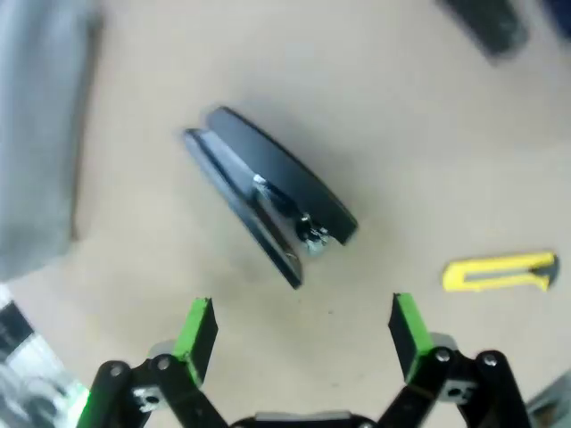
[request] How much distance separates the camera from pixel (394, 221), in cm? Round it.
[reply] 22 cm.
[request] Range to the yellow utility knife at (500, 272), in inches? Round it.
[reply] 9 in.
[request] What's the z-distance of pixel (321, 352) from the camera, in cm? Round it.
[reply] 25 cm.
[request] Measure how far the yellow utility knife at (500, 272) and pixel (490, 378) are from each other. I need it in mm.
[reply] 194 mm.
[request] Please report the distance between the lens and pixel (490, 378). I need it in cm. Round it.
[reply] 8 cm.
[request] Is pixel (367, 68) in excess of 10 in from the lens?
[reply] Nope.
